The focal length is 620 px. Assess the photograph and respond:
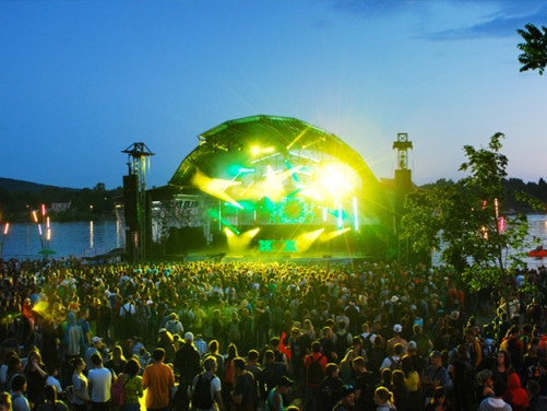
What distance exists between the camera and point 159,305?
41.1ft

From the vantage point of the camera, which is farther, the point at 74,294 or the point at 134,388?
the point at 74,294

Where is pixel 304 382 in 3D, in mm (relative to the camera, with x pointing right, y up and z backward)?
(476, -2749, -9725)

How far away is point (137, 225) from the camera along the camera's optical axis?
3155 cm

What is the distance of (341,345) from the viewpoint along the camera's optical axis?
9143mm

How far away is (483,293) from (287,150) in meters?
22.0

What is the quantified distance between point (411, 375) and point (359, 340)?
115 cm

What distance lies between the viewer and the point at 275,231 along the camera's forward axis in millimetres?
38702

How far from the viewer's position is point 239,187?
40116 millimetres

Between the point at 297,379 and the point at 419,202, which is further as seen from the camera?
the point at 419,202

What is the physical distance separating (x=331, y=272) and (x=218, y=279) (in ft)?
13.0

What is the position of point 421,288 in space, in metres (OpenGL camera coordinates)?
(3.80, -2.11, -16.06)

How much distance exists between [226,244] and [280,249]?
4.02m

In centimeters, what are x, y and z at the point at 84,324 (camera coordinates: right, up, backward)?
(-324, -203, -1061)

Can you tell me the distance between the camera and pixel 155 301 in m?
13.8

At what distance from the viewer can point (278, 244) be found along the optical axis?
36.9 metres

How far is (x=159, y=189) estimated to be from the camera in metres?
36.2

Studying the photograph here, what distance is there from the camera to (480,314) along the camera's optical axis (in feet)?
57.8

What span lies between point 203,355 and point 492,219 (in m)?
6.82

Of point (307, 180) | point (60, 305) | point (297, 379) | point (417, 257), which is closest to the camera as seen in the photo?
point (297, 379)

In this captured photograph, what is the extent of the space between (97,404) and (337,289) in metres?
8.75

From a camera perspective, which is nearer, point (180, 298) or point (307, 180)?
point (180, 298)

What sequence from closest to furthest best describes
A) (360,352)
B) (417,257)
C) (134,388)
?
(134,388) → (360,352) → (417,257)
